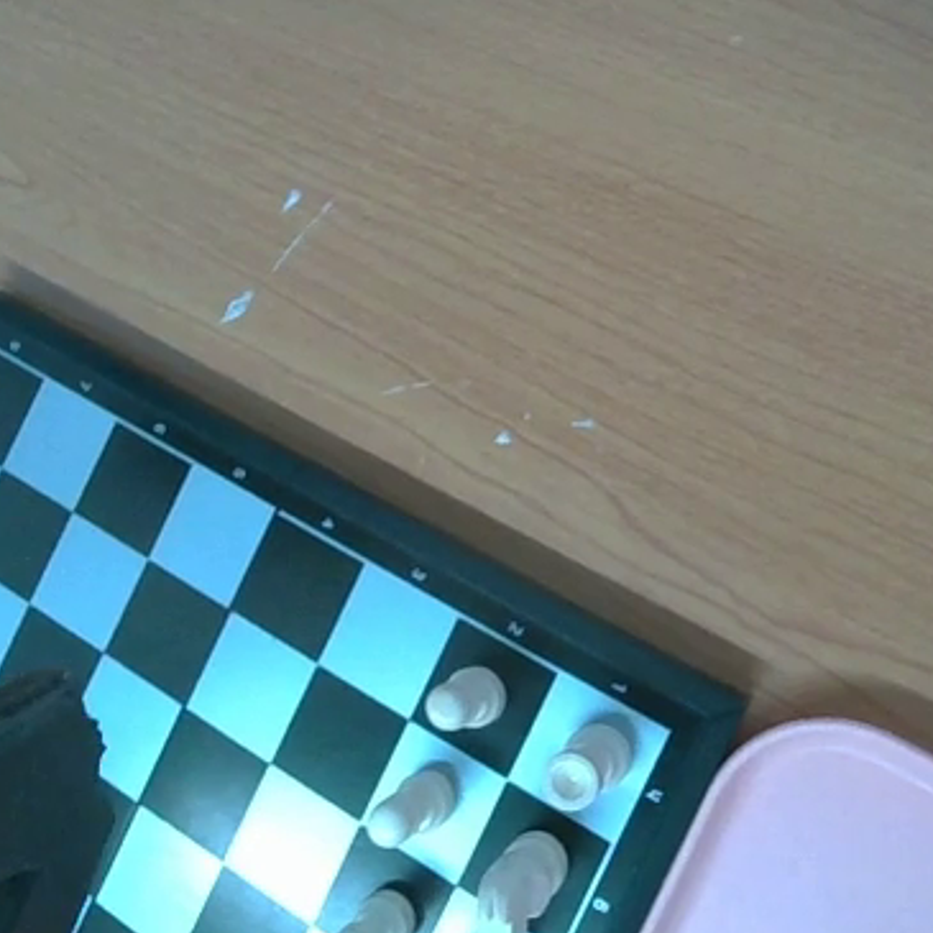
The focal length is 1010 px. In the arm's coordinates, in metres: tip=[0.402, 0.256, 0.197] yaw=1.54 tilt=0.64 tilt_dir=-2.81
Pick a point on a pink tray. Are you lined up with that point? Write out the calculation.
Pink tray: pixel (855, 872)
Spot straight below the gripper: (760, 614)
Error right in the image ≈ 0.023 m
Error up in the image ≈ -0.063 m
Image right, in the arm's axes = (cos(yaw), sin(yaw)) = (cos(1.54), sin(1.54)) = (0.031, 1.000)
Image up, in the arm's axes = (-sin(yaw), cos(yaw)) = (-1.000, 0.031)
Move = error right · image right + error up · image up = 0.023 · (0.031, 1.000) + (-0.063) · (-1.000, 0.031) = (0.064, 0.021) m
Target = tip + move = (0.402, 0.256) + (0.064, 0.021) = (0.466, 0.277) m
Distance to move = √(0.064² + 0.021²) = 0.067 m
Lined up (within 0.02 m)? 0.067 ≥ 0.02, so no
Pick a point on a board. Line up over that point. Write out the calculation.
Board: pixel (251, 617)
Spot straight below the gripper: (760, 614)
Error right in the image ≈ -0.143 m
Error up in the image ≈ -0.003 m
Image right, in the arm's axes = (cos(yaw), sin(yaw)) = (cos(1.54), sin(1.54)) = (0.031, 1.000)
Image up, in the arm's axes = (-sin(yaw), cos(yaw)) = (-1.000, 0.031)
Move = error right · image right + error up · image up = -0.143 · (0.031, 1.000) + (-0.003) · (-1.000, 0.031) = (-0.001, -0.143) m
Target = tip + move = (0.402, 0.256) + (-0.001, -0.143) = (0.401, 0.113) m
Distance to move = √((-0.001)² + (-0.143)²) = 0.143 m
Lined up already (within 0.02 m)? 0.143 ≥ 0.02, so no
